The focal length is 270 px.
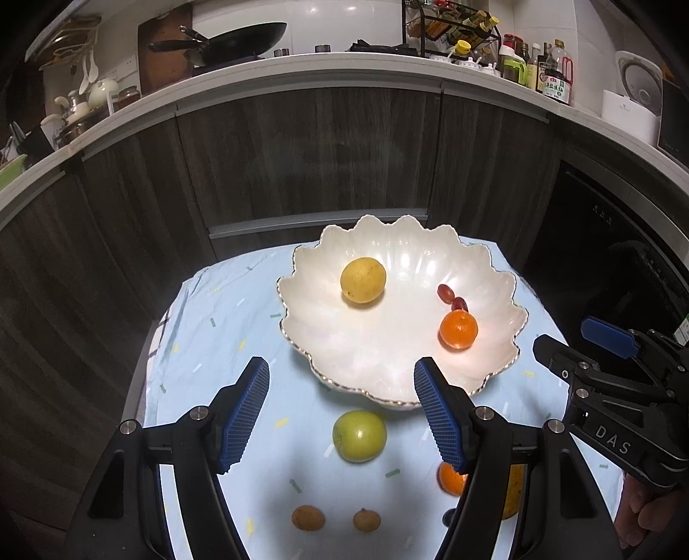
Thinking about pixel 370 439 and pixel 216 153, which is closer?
pixel 370 439

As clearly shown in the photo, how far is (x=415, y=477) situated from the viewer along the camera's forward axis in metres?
0.19

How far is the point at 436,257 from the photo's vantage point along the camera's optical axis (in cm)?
36.5

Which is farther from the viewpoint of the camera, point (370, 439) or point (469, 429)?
point (370, 439)

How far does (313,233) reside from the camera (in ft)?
2.17

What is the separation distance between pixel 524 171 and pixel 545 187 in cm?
10.0

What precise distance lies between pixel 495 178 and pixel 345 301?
1.879ft

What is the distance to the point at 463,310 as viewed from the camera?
0.941ft

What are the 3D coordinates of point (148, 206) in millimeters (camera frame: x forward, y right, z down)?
(535, -507, -227)

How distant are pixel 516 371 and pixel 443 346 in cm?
10.1

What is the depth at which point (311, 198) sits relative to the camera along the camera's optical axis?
60.0 cm

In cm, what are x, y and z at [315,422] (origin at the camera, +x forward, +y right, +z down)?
(23.9, -2.6, 12.7)

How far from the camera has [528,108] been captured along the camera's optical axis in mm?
426

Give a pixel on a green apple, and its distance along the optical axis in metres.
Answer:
(360, 435), 0.193 metres

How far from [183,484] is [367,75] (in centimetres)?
61.2

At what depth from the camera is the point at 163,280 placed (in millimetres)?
710

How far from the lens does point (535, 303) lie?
0.32m

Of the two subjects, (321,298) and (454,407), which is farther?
(321,298)
